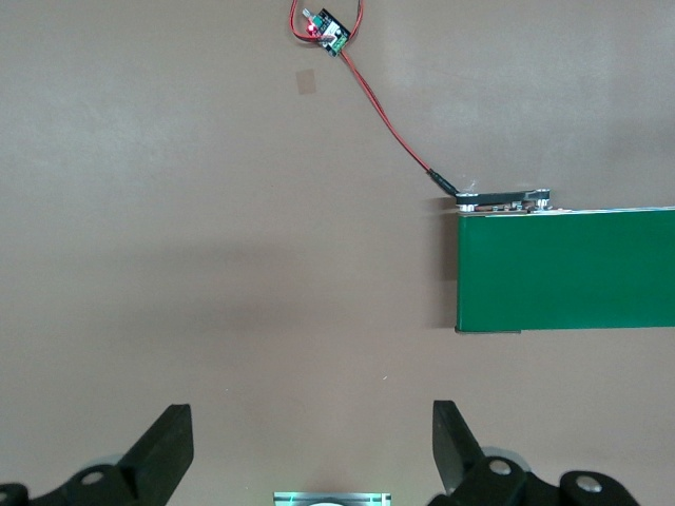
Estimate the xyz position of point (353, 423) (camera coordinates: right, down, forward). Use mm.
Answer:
(21, 262, 644)

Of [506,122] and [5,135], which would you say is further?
[5,135]

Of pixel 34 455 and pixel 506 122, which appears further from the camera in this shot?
pixel 34 455

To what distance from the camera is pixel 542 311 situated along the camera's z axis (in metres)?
0.51

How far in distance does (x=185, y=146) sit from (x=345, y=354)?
14.93 inches

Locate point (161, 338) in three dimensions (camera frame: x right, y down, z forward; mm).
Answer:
(-277, 126, 630)

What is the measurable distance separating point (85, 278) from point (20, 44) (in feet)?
1.08

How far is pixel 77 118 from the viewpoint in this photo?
1.849ft

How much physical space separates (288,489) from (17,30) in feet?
2.57

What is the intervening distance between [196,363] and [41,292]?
0.26 metres

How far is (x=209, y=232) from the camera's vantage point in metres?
0.59

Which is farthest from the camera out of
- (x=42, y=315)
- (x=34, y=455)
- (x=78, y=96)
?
(x=34, y=455)

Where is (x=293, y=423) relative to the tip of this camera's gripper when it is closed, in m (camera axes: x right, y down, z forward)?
(-0.065, 0.202, 0.485)

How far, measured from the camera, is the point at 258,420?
0.65 m

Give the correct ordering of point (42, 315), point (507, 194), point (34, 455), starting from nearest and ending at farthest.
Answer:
point (507, 194)
point (42, 315)
point (34, 455)

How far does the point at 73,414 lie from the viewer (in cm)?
66.8

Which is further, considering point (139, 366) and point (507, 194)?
point (139, 366)

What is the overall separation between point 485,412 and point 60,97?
0.77m

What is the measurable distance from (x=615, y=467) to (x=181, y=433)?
74.4 centimetres

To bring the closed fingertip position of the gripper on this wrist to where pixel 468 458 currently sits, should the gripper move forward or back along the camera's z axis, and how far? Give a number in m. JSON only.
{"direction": "back", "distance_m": 0.050}

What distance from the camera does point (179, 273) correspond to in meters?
0.60

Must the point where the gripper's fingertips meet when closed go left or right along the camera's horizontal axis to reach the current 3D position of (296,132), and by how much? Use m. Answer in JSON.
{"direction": "left", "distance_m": 0.049}

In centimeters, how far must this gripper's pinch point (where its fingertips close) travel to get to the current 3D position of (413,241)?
43.6

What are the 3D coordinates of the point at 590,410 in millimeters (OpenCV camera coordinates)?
(380, 233, 617)

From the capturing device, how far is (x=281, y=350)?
0.62m

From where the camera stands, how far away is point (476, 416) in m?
0.63

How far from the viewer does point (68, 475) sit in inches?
27.30
